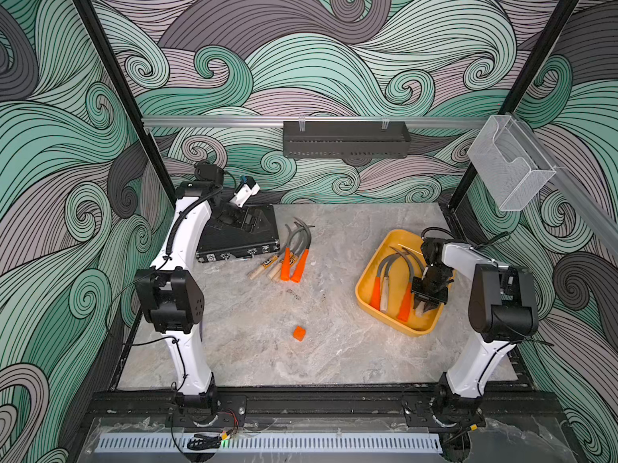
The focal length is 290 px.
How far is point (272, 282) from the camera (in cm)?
99.7
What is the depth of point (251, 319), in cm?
91.9
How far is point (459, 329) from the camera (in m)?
0.89
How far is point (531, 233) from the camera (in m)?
0.86
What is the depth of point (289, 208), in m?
1.23
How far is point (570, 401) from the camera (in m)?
0.74
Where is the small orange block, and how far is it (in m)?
(298, 334), 0.860 m
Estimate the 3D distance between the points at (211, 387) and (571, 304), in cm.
91.6
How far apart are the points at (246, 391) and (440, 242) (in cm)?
65.7
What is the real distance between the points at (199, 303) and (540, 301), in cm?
92.4
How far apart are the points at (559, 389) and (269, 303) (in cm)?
83.0
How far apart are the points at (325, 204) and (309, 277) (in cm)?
38.3
